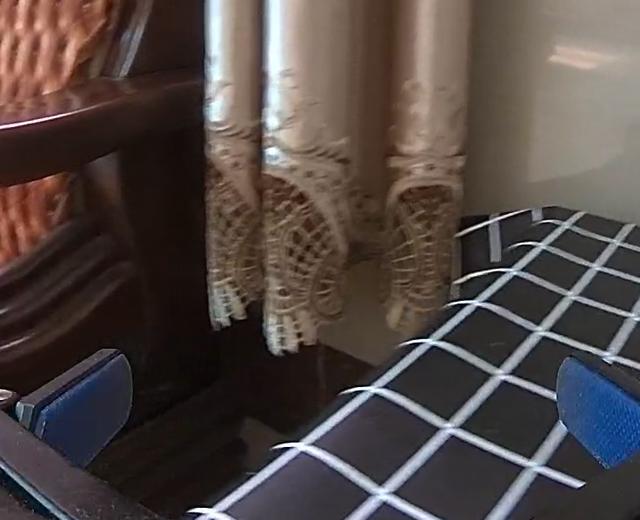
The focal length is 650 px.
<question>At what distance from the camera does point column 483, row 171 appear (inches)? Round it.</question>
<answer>22 in</answer>
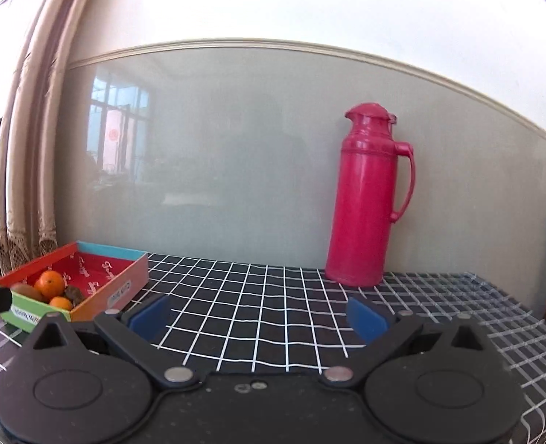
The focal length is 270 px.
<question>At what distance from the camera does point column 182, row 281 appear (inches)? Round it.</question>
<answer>19 in</answer>
